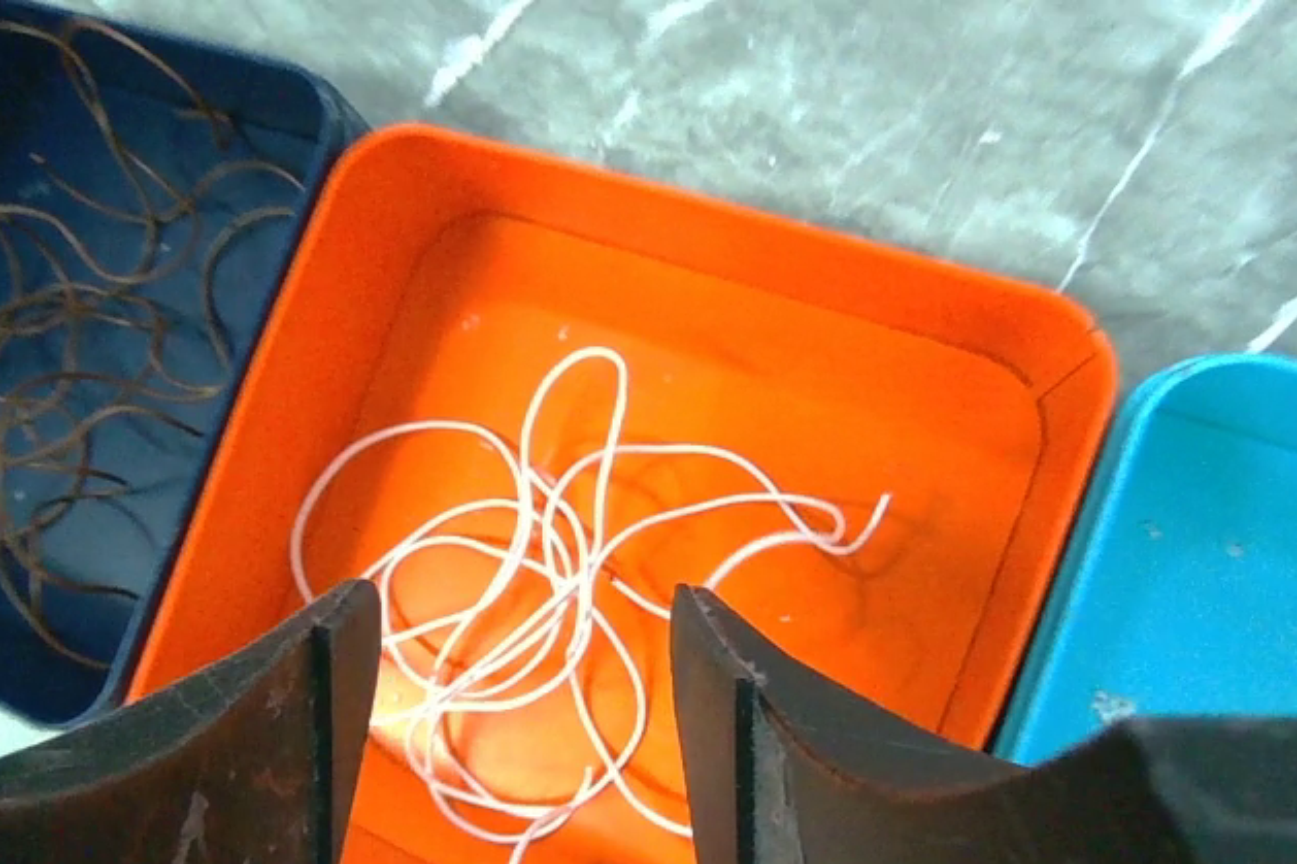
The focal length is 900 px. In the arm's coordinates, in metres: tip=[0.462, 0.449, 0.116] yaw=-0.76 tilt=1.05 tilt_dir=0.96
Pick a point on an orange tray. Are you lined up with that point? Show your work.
Orange tray: pixel (702, 229)
Spot straight below the gripper: (631, 615)
Gap right in the image ≈ 0.025 m
Gap up in the image ≈ 0.091 m
Image right, in the arm's axes = (cos(yaw), sin(yaw)) = (cos(-0.76), sin(-0.76)) = (0.725, -0.689)
Image up, in the arm's axes = (-sin(yaw), cos(yaw)) = (0.689, 0.725)
Move = gap right * image right + gap up * image up = 0.025 * (0.725, -0.689) + 0.091 * (0.689, 0.725) = (0.081, 0.049) m
Goal = tip + move = (0.462, 0.449) + (0.081, 0.049) = (0.543, 0.498) m
Length of the move = sqrt(0.081^2 + 0.049^2) = 0.095 m
Lined up (within 0.02 m)? 0.095 >= 0.02, so no
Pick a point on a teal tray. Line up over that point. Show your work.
Teal tray: pixel (1256, 559)
Spot straight below the gripper: (631, 615)
Gap right in the image ≈ 0.150 m
Gap up in the image ≈ 0.013 m
Image right, in the arm's axes = (cos(yaw), sin(yaw)) = (cos(-0.76), sin(-0.76)) = (0.725, -0.689)
Image up, in the arm's axes = (-sin(yaw), cos(yaw)) = (0.689, 0.725)
Move = gap right * image right + gap up * image up = 0.150 * (0.725, -0.689) + 0.013 * (0.689, 0.725) = (0.118, -0.094) m
Goal = tip + move = (0.462, 0.449) + (0.118, -0.094) = (0.580, 0.355) m
Length of the move = sqrt(0.118^2 + (-0.094)^2) = 0.151 m
Already lined up (within 0.02 m)? 0.151 >= 0.02, so no
